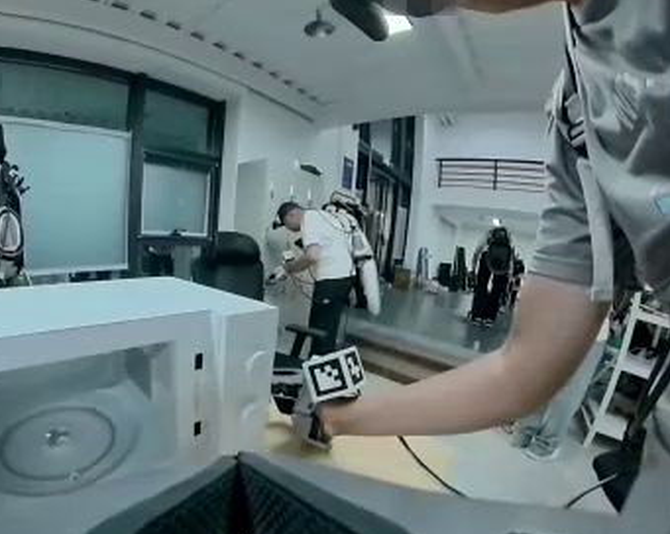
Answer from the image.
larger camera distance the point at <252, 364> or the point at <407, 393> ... The point at <407, 393>
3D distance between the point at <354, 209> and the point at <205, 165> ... 2.08 m
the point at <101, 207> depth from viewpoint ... 2.04 m
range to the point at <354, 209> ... 4.19 m
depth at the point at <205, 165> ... 2.90 m
